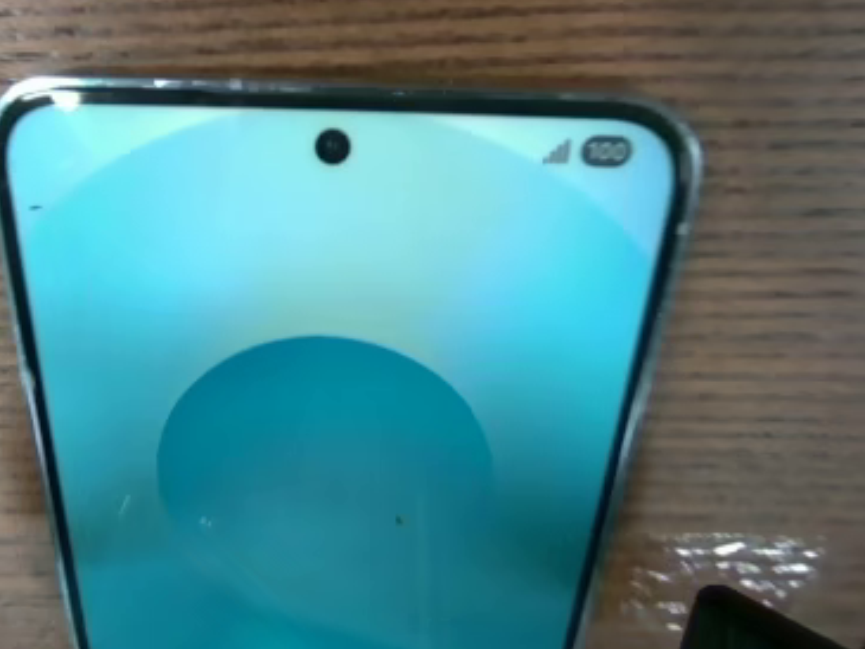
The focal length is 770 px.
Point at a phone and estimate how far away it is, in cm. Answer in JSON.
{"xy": [337, 273], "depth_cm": 8.2}
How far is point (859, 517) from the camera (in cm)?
10.3
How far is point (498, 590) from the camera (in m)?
0.103
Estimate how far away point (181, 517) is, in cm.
9.9
